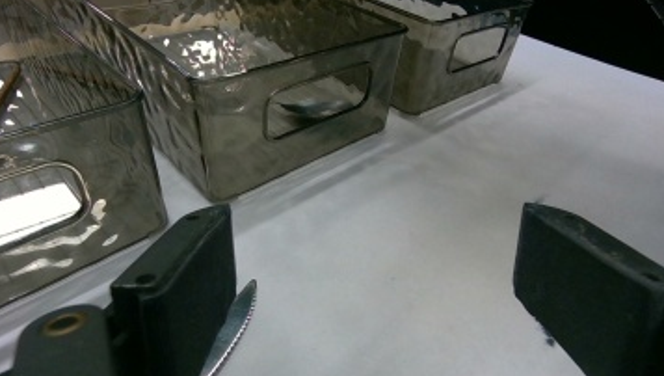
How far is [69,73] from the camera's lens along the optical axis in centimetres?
23.8

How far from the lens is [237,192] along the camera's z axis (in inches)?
9.24

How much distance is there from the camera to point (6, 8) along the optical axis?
295 mm

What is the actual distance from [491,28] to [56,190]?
0.332 meters

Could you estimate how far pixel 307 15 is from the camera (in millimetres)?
339

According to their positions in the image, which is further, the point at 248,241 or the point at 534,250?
the point at 248,241

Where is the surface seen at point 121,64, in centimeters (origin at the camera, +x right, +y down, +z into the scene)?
(-12.8, -7.5, 25.1)

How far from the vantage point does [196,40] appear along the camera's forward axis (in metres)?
0.418

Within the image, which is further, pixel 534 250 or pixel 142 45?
pixel 142 45

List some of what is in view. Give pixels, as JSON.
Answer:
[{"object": "knife", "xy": [220, 347]}]

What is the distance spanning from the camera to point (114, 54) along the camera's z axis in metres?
0.253

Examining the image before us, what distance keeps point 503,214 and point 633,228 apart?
0.276 feet

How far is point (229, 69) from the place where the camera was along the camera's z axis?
0.366 metres

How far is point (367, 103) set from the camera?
0.903 feet

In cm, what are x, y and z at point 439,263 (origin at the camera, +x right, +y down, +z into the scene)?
(5.8, 4.0, 21.3)

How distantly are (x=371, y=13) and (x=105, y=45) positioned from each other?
0.176 meters

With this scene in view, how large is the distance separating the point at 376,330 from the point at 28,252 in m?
0.149

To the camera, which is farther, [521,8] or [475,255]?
[521,8]
